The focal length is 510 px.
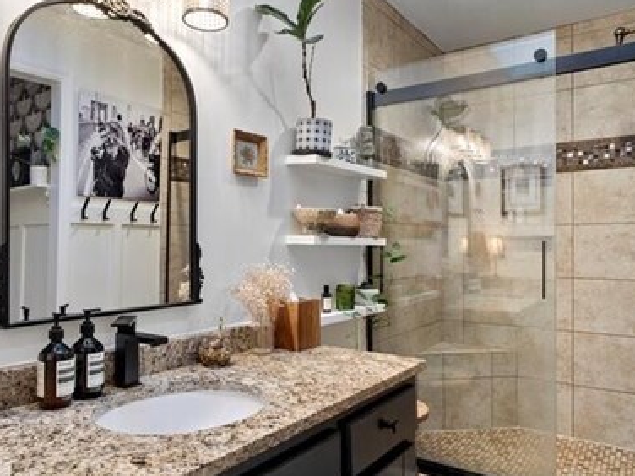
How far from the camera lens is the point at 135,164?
1522 mm

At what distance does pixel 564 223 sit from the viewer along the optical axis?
11.0ft

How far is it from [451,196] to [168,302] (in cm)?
172

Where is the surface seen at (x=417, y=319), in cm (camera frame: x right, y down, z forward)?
(54, 45, 281)

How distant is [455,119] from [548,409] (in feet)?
4.88

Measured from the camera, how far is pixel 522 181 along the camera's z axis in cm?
257

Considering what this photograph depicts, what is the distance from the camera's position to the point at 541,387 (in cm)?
251

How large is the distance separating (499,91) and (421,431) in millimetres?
1763

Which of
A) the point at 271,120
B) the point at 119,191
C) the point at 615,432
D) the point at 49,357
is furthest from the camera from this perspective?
the point at 615,432

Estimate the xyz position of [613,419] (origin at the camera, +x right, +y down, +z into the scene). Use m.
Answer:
(1.75, 1.08, 3.16)

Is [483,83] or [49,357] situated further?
[483,83]

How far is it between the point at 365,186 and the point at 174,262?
1373 mm

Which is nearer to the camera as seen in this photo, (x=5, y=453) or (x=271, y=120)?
(x=5, y=453)

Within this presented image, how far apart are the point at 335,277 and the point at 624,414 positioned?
203cm

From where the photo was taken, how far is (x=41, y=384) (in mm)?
1161

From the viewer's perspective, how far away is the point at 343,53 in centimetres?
261

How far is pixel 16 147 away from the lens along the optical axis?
1.21m

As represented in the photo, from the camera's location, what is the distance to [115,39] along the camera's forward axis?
1.47m

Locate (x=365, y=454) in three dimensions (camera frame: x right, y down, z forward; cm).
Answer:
(13, 61, 145)

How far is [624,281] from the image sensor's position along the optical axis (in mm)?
3165

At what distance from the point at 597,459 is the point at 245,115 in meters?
2.71

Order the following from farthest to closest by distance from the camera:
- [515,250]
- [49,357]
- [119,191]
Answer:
1. [515,250]
2. [119,191]
3. [49,357]
